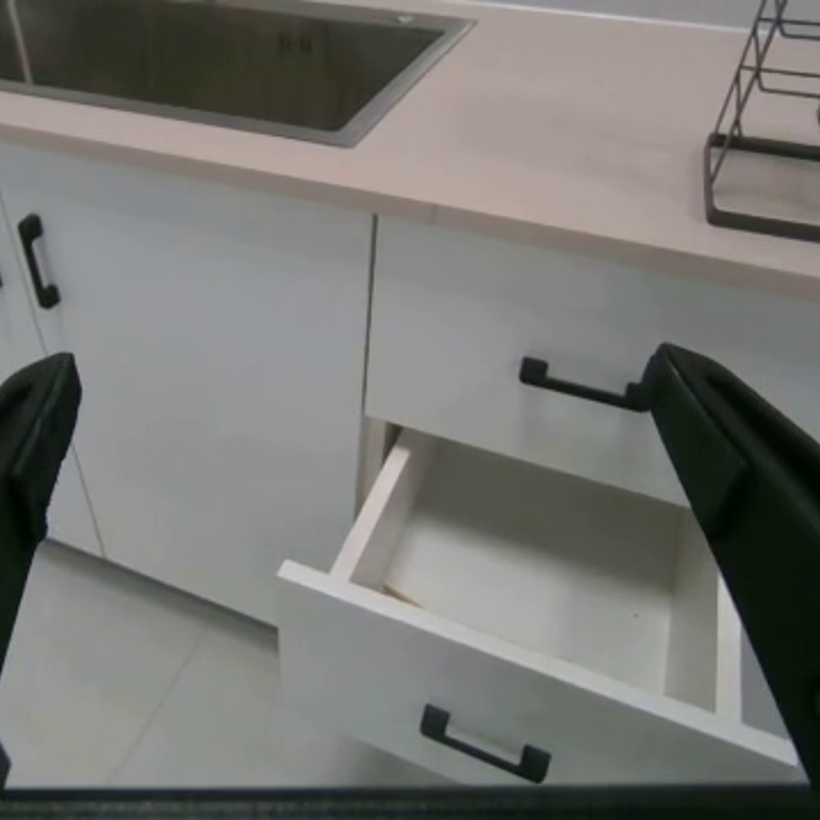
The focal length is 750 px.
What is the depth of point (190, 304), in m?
0.70
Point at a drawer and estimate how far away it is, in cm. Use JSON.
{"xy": [515, 622], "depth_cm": 74.2}
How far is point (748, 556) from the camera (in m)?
0.10
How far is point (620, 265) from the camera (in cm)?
52.0
